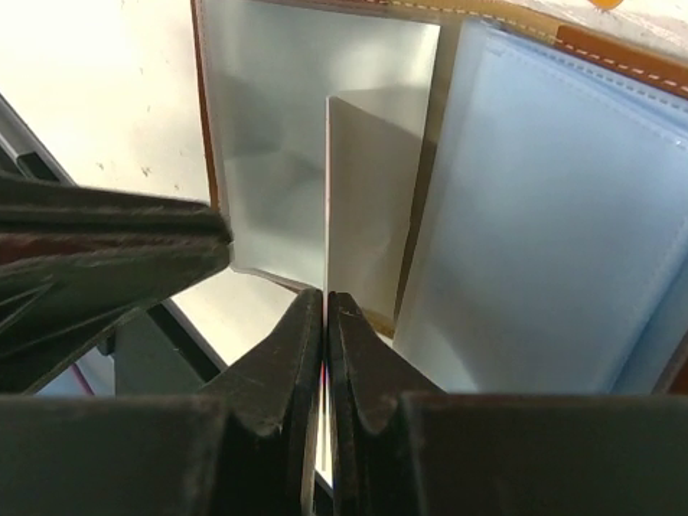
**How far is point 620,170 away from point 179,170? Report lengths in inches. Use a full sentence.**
The segment joining point 620,170 and point 179,170 has a length of 7.4 inches.

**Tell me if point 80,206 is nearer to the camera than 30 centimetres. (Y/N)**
Y.

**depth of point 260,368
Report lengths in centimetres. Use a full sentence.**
Looking through the camera, point 260,368 is about 9.2 centimetres away.

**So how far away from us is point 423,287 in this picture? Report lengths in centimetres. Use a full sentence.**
Point 423,287 has a depth from the camera of 15.3 centimetres.

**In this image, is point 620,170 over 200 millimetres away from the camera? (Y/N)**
N.

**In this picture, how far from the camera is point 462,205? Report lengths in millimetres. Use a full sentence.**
The camera is separated from point 462,205 by 132 millimetres.

